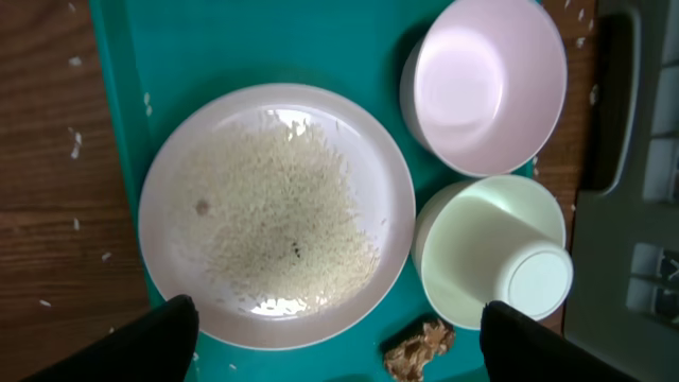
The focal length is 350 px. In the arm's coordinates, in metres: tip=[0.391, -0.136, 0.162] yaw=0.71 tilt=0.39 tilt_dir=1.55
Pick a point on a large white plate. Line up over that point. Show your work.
Large white plate: at (276, 212)
Going straight down, the gripper lands at: (278, 202)
Error right in the picture ≈ -0.002 m
Error up in the picture ≈ -0.007 m
Picture right, in the arm's axes = (cos(yaw), sin(yaw)) = (cos(0.71), sin(0.71)) = (0.758, 0.652)
Picture up, in the arm's axes = (-sin(yaw), cos(yaw)) = (-0.652, 0.758)
Move = error right × picture right + error up × picture up = -0.002 × (0.758, 0.652) + (-0.007) × (-0.652, 0.758) = (0.003, -0.007) m
Goal = tip + move = (0.391, -0.136) + (0.003, -0.007) = (0.394, -0.143) m
Distance to move = √(0.003² + (-0.007)²) = 0.008 m
Lined up before the move (within 0.02 m)? 0.008 < 0.02, so yes
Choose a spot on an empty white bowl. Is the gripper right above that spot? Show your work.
Empty white bowl: at (488, 85)
Going straight down, the gripper lands at: (278, 202)
Error right in the picture ≈ 0.162 m
Error up in the picture ≈ 0.089 m
Picture right, in the arm's axes = (cos(yaw), sin(yaw)) = (cos(0.71), sin(0.71)) = (0.758, 0.652)
Picture up, in the arm's axes = (-sin(yaw), cos(yaw)) = (-0.652, 0.758)
Move = error right × picture right + error up × picture up = 0.162 × (0.758, 0.652) + 0.089 × (-0.652, 0.758) = (0.065, 0.173) m
Goal = tip + move = (0.391, -0.136) + (0.065, 0.173) = (0.456, 0.037) m
Distance to move = √(0.065² + 0.173²) = 0.185 m
Lined up (within 0.02 m)? 0.185 ≥ 0.02, so no
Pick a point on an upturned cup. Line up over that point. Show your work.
Upturned cup: at (536, 281)
Going straight down, the gripper lands at: (278, 202)
Error right in the picture ≈ 0.149 m
Error up in the picture ≈ -0.040 m
Picture right, in the arm's axes = (cos(yaw), sin(yaw)) = (cos(0.71), sin(0.71)) = (0.758, 0.652)
Picture up, in the arm's axes = (-sin(yaw), cos(yaw)) = (-0.652, 0.758)
Move = error right × picture right + error up × picture up = 0.149 × (0.758, 0.652) + (-0.040) × (-0.652, 0.758) = (0.139, 0.067) m
Goal = tip + move = (0.391, -0.136) + (0.139, 0.067) = (0.530, -0.069) m
Distance to move = √(0.139² + 0.067²) = 0.154 m
Lined up before the move (within 0.02 m)? 0.154 ≥ 0.02, so no
